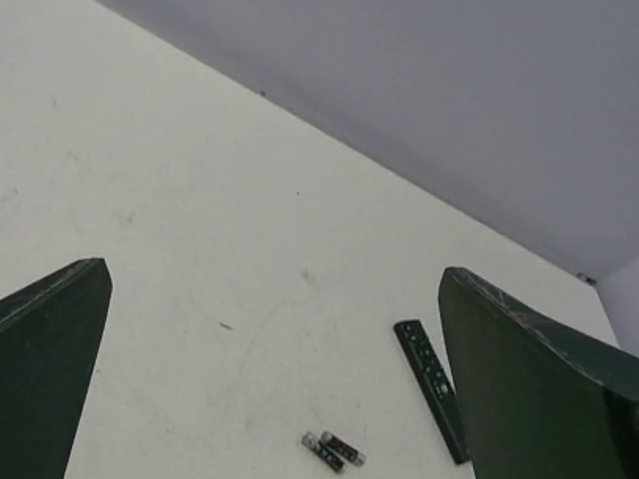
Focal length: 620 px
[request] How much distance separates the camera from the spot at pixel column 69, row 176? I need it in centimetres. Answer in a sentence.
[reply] The z-distance from the camera to the spot at pixel column 69, row 176 is 51.1 centimetres.
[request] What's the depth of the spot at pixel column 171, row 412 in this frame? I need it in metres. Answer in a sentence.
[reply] The camera is separated from the spot at pixel column 171, row 412 by 0.451 metres.
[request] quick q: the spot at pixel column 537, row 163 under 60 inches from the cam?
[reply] Yes
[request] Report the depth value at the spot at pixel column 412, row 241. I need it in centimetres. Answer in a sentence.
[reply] The depth of the spot at pixel column 412, row 241 is 79.3 centimetres.
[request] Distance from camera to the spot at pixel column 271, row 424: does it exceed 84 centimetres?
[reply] No
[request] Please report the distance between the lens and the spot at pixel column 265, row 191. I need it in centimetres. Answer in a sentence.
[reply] From the viewpoint of this photo, the spot at pixel column 265, row 191 is 66.4 centimetres away.
